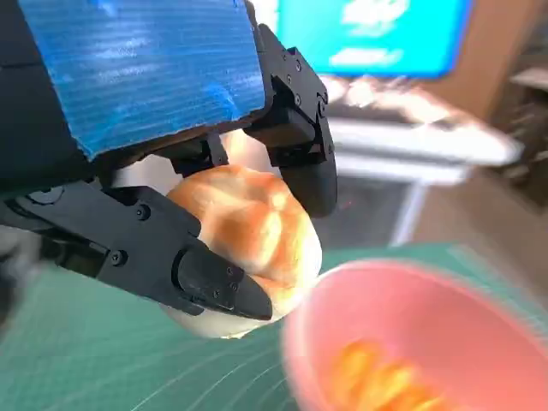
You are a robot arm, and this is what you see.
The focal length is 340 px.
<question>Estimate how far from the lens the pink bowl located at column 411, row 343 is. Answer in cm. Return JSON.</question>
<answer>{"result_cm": 29.5}</answer>
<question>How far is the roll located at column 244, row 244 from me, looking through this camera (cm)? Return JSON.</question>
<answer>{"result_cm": 11.5}</answer>
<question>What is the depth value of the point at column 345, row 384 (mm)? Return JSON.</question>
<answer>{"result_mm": 241}</answer>
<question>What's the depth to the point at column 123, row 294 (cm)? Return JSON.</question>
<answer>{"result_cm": 37.6}</answer>
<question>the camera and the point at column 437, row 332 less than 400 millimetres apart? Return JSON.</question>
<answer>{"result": true}</answer>
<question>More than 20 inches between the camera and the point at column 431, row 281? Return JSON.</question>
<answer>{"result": false}</answer>
